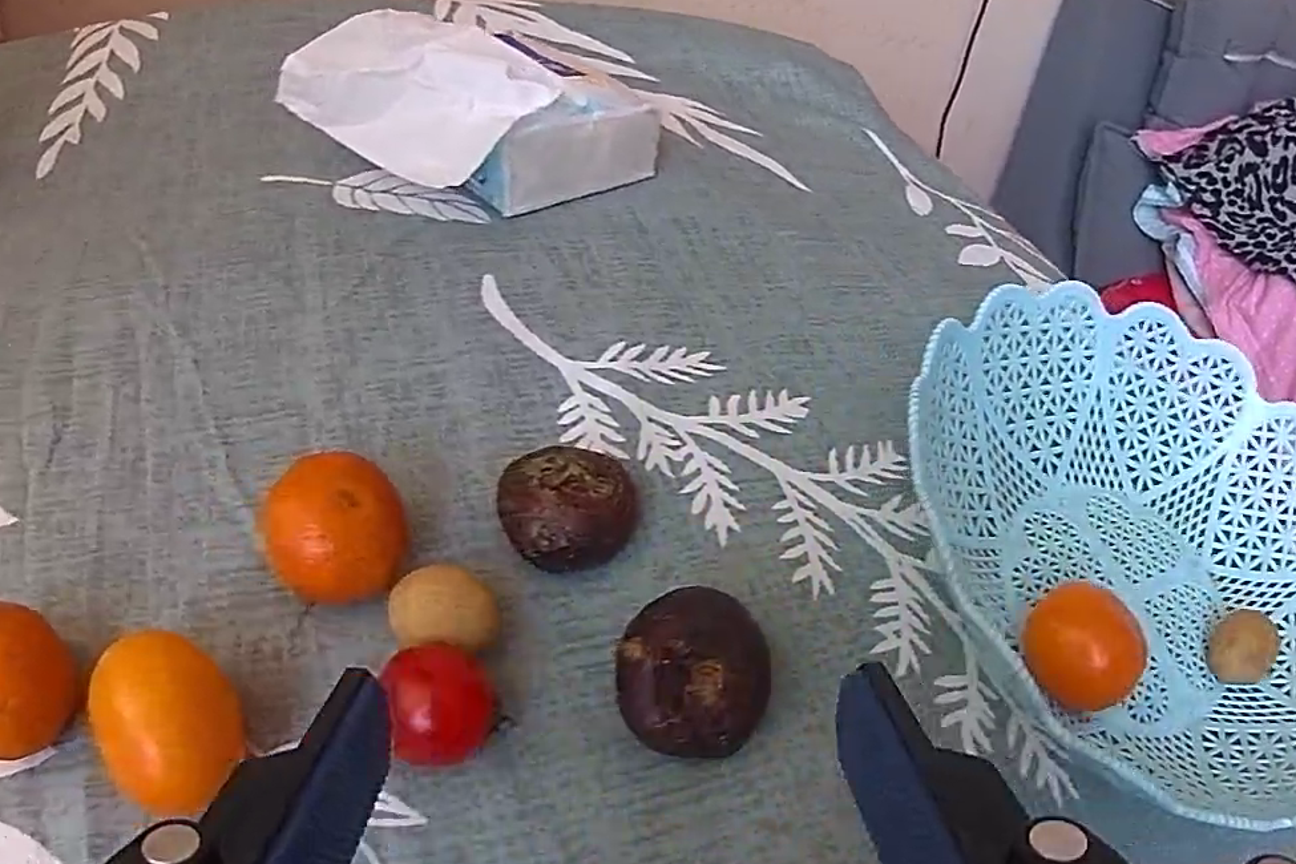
1. If this image were projected onto a thin translucent screen, which side of the large orange @ (330, 521) would the round brown fruit @ (691, 659) seem to be on, left or right, to someone standing behind the screen?
Left.
2. If the large orange @ (330, 521) were slid straight up to the top edge of the photo, would it still be in the left half?
Yes.
3. If the photo is revealed on screen with a downward wipe, which of the large orange @ (330, 521) or the round brown fruit @ (691, 659) shows up first?
The large orange.
